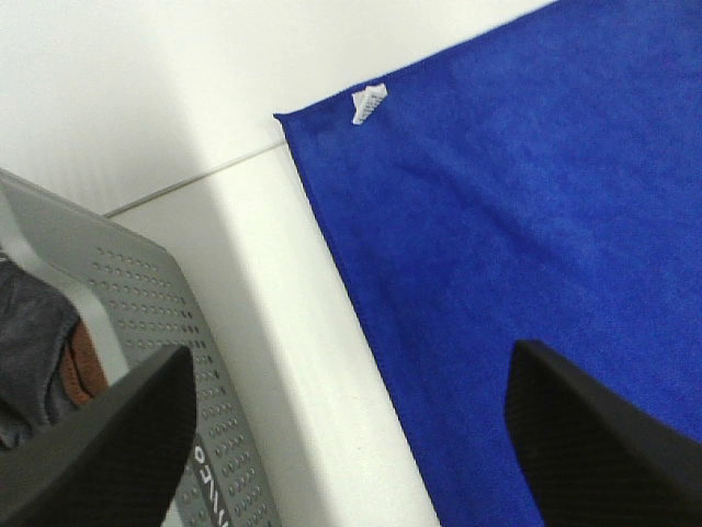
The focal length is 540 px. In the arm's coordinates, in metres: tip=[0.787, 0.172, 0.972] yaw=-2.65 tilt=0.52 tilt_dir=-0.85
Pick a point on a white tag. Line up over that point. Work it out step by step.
White tag: at (366, 99)
Going straight down, the gripper lands at: (387, 340)
Error right in the picture ≈ -0.016 m
Error up in the picture ≈ 0.171 m
Picture right, in the arm's axes = (cos(yaw), sin(yaw)) = (cos(-2.65), sin(-2.65)) = (-0.882, -0.472)
Picture up, in the arm's axes = (-sin(yaw), cos(yaw)) = (0.472, -0.882)
Move = error right × picture right + error up × picture up = -0.016 × (-0.882, -0.472) + 0.171 × (0.472, -0.882) = (0.095, -0.143) m
Goal = tip + move = (0.787, 0.172) + (0.095, -0.143) = (0.882, 0.029) m
Distance to move = √(0.095² + (-0.143)²) = 0.172 m
Lined up before moving (within 0.02 m)? 0.172 ≥ 0.02, so no
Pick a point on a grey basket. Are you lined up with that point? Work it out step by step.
Grey basket: at (129, 293)
Going straight down, the gripper lands at: (387, 340)
Error right in the picture ≈ -0.120 m
Error up in the picture ≈ 0.024 m
Picture right, in the arm's axes = (cos(yaw), sin(yaw)) = (cos(-2.65), sin(-2.65)) = (-0.882, -0.472)
Picture up, in the arm's axes = (-sin(yaw), cos(yaw)) = (0.472, -0.882)
Move = error right × picture right + error up × picture up = -0.120 × (-0.882, -0.472) + 0.024 × (0.472, -0.882) = (0.117, 0.035) m
Goal = tip + move = (0.787, 0.172) + (0.117, 0.035) = (0.904, 0.207) m
Distance to move = √(0.117² + 0.035²) = 0.122 m
Lined up (within 0.02 m)? 0.122 ≥ 0.02, so no
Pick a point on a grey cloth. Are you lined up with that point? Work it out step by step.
Grey cloth: at (37, 317)
Going straight down, the gripper lands at: (387, 340)
Error right in the picture ≈ -0.218 m
Error up in the picture ≈ 0.012 m
Picture right, in the arm's axes = (cos(yaw), sin(yaw)) = (cos(-2.65), sin(-2.65)) = (-0.882, -0.472)
Picture up, in the arm's axes = (-sin(yaw), cos(yaw)) = (0.472, -0.882)
Move = error right × picture right + error up × picture up = -0.218 × (-0.882, -0.472) + 0.012 × (0.472, -0.882) = (0.198, 0.092) m
Goal = tip + move = (0.787, 0.172) + (0.198, 0.092) = (0.985, 0.264) m
Distance to move = √(0.198² + 0.092²) = 0.218 m
Lined up (within 0.02 m)? 0.218 ≥ 0.02, so no
